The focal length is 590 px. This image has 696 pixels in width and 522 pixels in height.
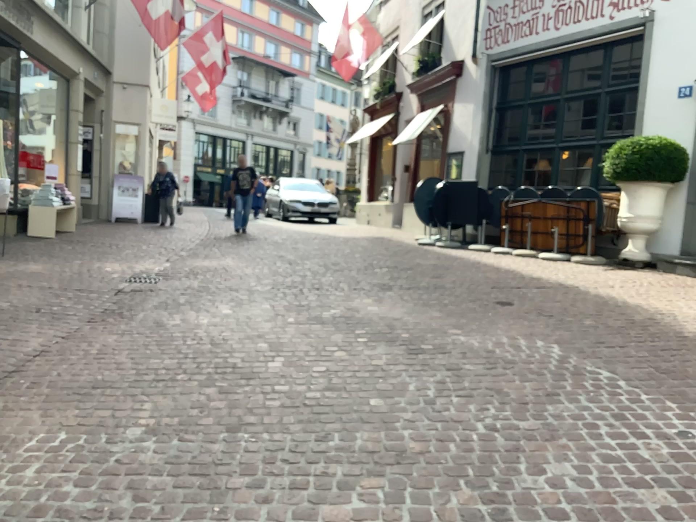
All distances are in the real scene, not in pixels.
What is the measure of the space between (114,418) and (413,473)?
61.8 inches

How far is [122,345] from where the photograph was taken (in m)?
4.17

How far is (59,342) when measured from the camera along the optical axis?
4250 mm

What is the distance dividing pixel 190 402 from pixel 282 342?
1.14 meters

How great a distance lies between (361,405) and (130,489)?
4.15 ft

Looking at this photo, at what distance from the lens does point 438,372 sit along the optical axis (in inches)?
144

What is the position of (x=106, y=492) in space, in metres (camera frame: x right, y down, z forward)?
(-0.95, 0.92, 2.34)

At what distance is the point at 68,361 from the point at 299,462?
82.5 inches

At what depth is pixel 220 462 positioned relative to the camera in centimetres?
257

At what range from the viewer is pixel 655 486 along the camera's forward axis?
2377mm

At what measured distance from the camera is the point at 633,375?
362 centimetres

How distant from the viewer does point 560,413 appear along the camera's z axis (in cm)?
305

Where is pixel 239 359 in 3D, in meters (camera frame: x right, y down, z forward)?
(-0.69, 0.65, 3.91)

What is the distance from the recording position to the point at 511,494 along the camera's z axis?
7.60 feet

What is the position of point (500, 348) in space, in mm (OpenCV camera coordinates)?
(1125, 618, 4168)

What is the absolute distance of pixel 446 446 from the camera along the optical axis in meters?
2.72

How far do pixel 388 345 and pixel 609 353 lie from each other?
1.52m
